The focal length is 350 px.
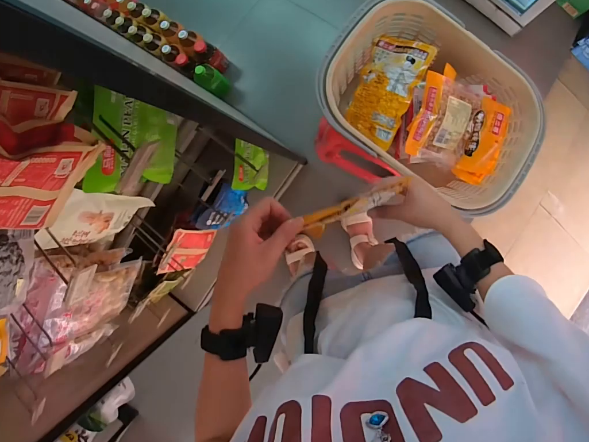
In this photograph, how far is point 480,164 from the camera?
25.91 inches

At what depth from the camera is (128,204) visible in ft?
1.758

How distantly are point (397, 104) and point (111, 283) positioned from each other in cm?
62.0

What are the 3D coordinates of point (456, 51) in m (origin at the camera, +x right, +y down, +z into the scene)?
(0.328, -0.344, 0.606)

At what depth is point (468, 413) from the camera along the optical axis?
7.06 inches

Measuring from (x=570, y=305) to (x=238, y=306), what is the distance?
6.351 feet

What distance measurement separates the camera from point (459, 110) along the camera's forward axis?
58.6cm

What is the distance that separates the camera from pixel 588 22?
1000 millimetres

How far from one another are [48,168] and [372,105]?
0.581 metres

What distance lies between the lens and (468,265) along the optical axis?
39.5 centimetres

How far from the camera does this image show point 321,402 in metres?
0.227

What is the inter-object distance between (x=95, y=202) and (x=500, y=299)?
53.5cm

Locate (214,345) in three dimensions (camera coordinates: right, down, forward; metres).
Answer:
(-0.087, 0.134, 0.357)

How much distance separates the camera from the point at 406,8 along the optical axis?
55.9cm

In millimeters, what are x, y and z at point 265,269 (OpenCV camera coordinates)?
(-30, 50, 362)

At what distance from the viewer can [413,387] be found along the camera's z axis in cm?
22.4
